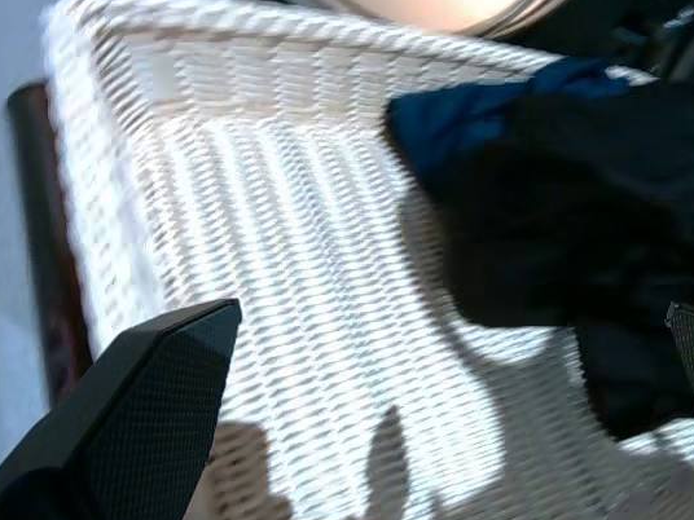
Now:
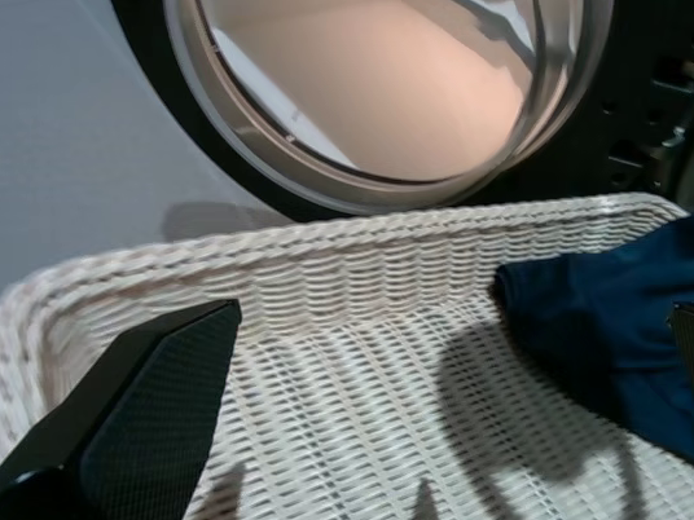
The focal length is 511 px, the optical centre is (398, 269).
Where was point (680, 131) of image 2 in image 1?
[689, 12]
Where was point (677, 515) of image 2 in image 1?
hidden
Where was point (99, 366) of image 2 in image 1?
on the gripper
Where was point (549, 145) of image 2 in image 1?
[563, 5]
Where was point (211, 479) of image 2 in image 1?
[223, 214]
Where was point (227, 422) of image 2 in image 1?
[239, 176]
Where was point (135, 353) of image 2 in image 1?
on the gripper
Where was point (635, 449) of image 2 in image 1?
hidden
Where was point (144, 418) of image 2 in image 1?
on the gripper
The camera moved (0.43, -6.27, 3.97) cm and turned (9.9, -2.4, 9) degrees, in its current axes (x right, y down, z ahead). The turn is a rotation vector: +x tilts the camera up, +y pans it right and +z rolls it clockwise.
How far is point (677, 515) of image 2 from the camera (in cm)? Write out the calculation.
Match in image 1: hidden, so can't triangulate
Estimated depth ≈ 29.1 cm
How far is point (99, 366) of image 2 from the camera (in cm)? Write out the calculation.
Match in image 1: it moves with the camera, so can't triangulate
Estimated depth ≈ 7.6 cm
